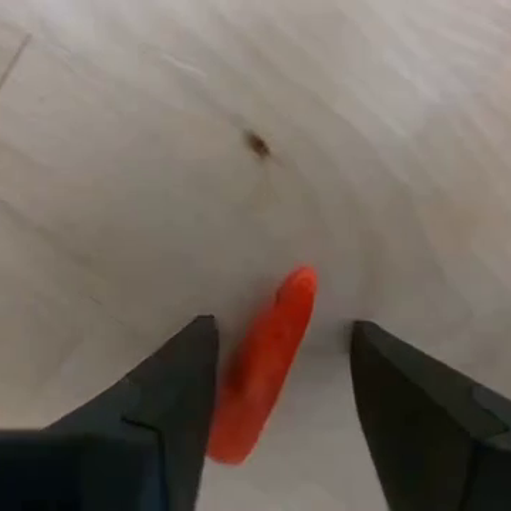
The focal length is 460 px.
The estimated depth of the orange stick from the camera is 4 in.
